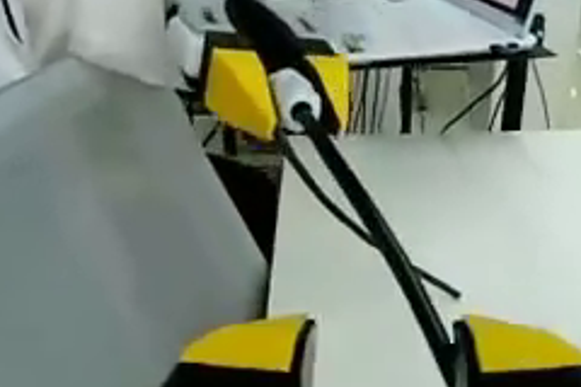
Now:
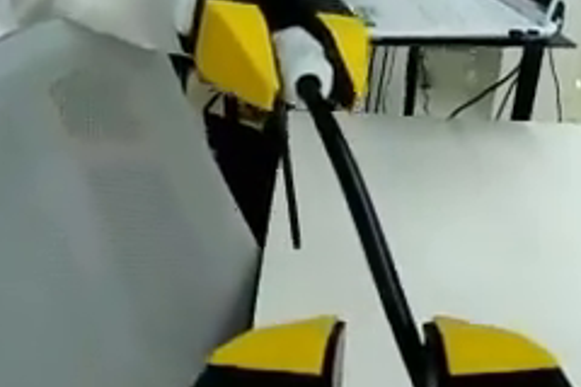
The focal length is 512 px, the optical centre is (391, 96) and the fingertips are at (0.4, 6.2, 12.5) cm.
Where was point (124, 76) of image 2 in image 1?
[135, 109]
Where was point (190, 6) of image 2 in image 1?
[197, 53]
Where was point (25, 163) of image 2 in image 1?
[50, 191]
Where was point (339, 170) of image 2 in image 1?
[348, 187]
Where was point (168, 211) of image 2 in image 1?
[182, 231]
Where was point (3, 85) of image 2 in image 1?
[28, 119]
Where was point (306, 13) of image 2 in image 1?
[296, 56]
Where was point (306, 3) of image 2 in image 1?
[296, 46]
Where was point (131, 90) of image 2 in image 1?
[142, 122]
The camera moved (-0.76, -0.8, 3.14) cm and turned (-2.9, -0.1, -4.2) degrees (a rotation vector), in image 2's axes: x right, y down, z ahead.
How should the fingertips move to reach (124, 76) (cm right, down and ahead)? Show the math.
In image 1: (135, 109)
Lens distortion: significant, but it mostly cancels in the depth
Corrected for the turn = (135, 109) rotated by (2.9, 0.1, 4.2) degrees = (137, 64)
Shift in x = 137 - 124 = 13 px
Pixels from centre = 137 - 391 = -254 px
Depth = (focal length * move right - pixels from centre * move ahead) / shift = (512 * (-0.76) - (-254) * 3.14) / 13 = (-389.12 - (-797.56)) / 13 = 408.44 / 13 = 31.4 cm
Right of the camera ~ -18.0 cm
Down from the camera ~ -1.4 cm
From the fingertips = (right, down, depth) - fingertips = (-18.0, -1.4, 31.4) - (0.4, 6.2, 12.5) = (-18.4, -7.6, 18.9) cm
Between the fingers? no
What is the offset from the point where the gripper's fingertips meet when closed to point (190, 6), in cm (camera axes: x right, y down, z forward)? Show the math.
In image 1: (197, 53)
Lens distortion: too large to triangulate
Depth by eye ~ 17.9 cm
Right of the camera ~ -7.5 cm
Down from the camera ~ -3.4 cm
From the fingertips = (right, down, depth) - fingertips = (-7.5, -3.4, 17.9) - (0.4, 6.2, 12.5) = (-7.9, -9.6, 5.4) cm
Between the fingers? no
